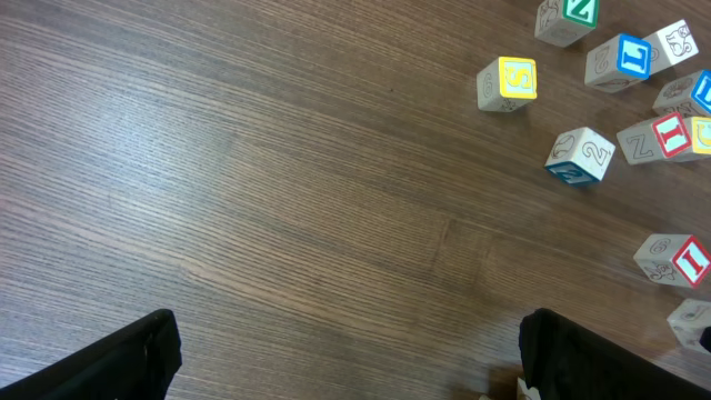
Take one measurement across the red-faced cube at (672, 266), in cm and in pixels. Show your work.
Real span ≈ 3.9 cm
Edges: (672, 235), (672, 285)
Span in pixels = 285 - 235 = 50 px
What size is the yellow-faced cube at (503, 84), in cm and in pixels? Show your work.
Real span ≈ 4.1 cm
Edges: (477, 84), (536, 84)
Span in pixels = 536 - 477 = 59 px
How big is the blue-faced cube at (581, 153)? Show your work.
Real span ≈ 4.1 cm
Edges: (567, 182), (593, 131)
Span in pixels = √((593 - 567)² + (182 - 131)²) = 57 px
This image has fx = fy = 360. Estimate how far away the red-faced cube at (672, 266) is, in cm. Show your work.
Distance from the camera = focal length · real span / span in pixels = 360 · 3.9 / 50 = 28.1 cm
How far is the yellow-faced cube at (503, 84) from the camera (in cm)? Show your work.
Distance from the camera = focal length · real span / span in pixels = 360 · 4.1 / 59 = 25.0 cm
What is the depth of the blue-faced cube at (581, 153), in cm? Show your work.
Distance from the camera = focal length · real span / span in pixels = 360 · 4.1 / 57 = 25.9 cm
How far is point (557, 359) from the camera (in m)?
0.084
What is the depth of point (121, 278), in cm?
22.4
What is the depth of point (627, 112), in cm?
30.7
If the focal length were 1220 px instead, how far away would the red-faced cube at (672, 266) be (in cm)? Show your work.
Distance from the camera = focal length · real span / span in pixels = 1220 · 3.9 / 50 = 95.2 cm
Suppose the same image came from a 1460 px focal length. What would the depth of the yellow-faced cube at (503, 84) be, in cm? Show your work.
Distance from the camera = focal length · real span / span in pixels = 1460 · 4.1 / 59 = 101.5 cm
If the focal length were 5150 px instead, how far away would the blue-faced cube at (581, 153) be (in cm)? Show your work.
Distance from the camera = focal length · real span / span in pixels = 5150 · 4.1 / 57 = 370.4 cm
